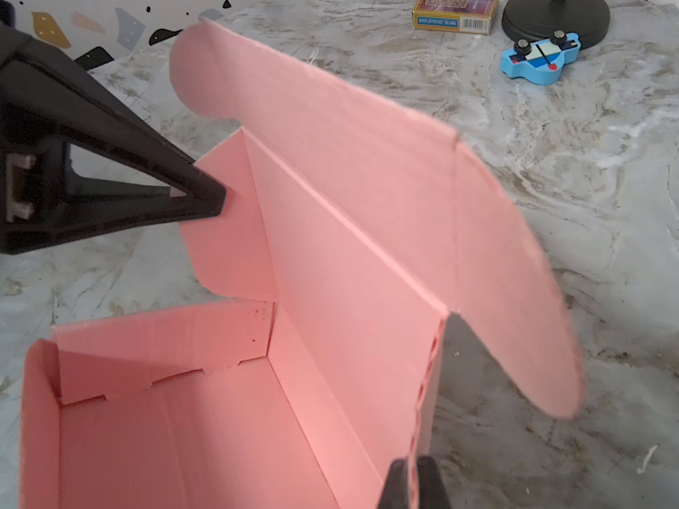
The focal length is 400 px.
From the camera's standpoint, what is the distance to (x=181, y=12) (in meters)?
0.59

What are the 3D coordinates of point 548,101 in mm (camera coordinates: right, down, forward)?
(195, -134, 340)

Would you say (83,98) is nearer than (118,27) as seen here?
Yes

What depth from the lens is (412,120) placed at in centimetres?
7.4

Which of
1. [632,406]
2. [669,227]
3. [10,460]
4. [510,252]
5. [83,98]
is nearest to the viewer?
[510,252]

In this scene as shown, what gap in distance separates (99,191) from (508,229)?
0.19 m

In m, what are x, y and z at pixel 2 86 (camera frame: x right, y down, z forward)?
(-0.103, -0.050, 0.148)

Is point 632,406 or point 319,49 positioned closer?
point 632,406

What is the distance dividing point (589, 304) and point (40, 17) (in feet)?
2.16

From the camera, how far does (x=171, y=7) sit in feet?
1.92

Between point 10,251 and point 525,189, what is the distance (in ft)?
0.97

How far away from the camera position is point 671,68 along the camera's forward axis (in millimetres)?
332

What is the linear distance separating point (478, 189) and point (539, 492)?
18.8cm

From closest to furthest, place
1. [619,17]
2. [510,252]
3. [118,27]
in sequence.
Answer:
[510,252], [619,17], [118,27]

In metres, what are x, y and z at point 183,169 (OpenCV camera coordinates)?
(-0.064, -0.034, 0.185)

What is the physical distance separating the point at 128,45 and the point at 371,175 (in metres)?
0.62

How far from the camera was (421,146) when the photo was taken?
0.245 ft

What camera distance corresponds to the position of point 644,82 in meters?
0.33

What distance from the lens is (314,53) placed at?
0.46 metres

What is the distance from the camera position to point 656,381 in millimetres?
197

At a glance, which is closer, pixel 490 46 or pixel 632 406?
pixel 632 406

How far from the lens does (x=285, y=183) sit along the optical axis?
15.9cm

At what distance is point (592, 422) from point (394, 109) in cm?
20.7
